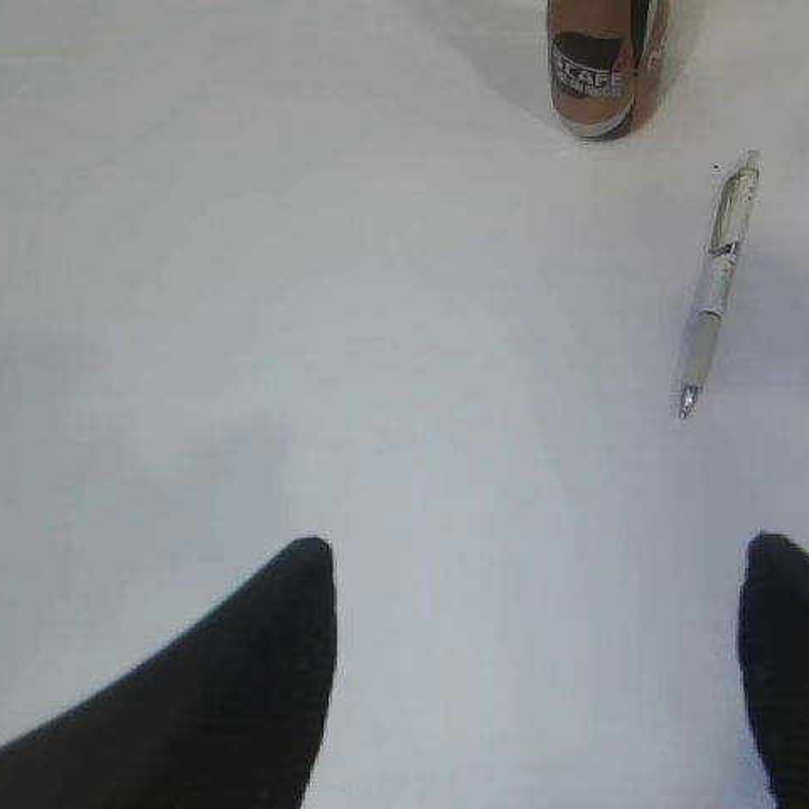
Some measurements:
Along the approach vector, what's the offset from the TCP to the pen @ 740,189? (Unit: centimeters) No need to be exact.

33 cm

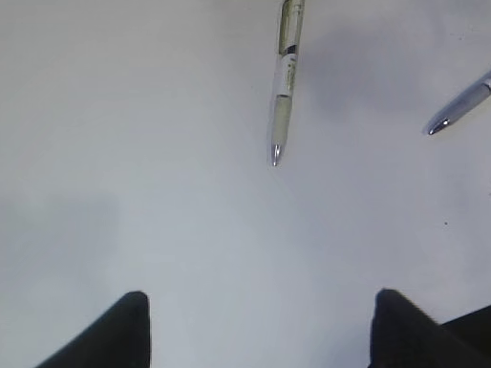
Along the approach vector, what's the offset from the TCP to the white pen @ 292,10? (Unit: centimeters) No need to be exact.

29 cm

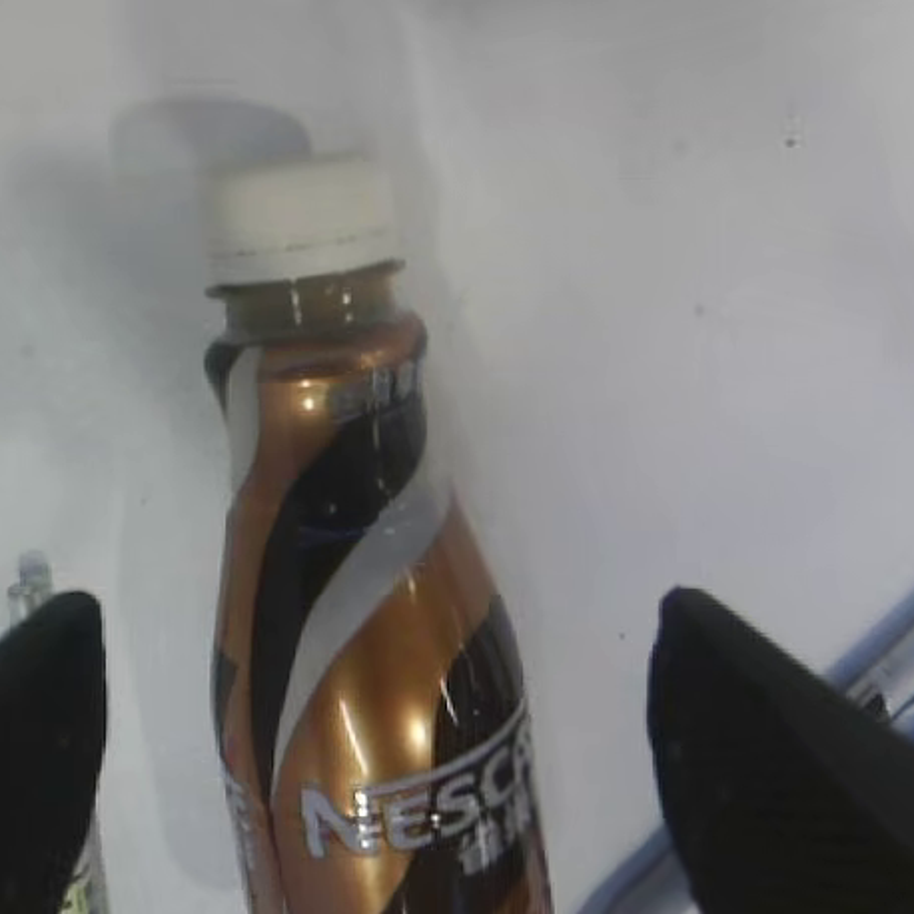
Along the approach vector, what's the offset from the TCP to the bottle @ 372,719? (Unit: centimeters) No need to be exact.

2 cm

